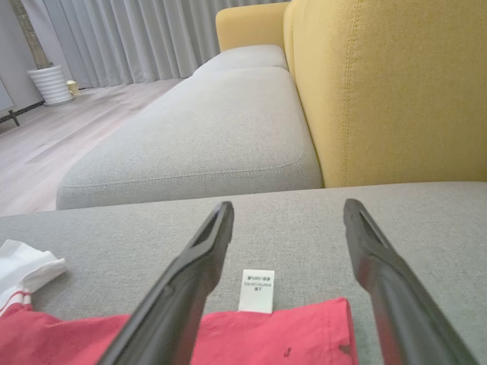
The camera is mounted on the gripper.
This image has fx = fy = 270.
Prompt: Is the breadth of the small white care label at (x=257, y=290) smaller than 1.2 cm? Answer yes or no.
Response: No.

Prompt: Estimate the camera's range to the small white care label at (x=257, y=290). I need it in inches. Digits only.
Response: 8.5

